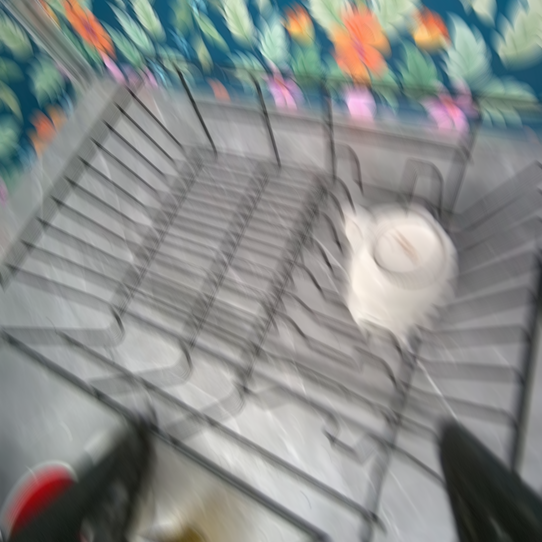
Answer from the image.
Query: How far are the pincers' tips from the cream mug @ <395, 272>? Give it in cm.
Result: 13.1 centimeters.
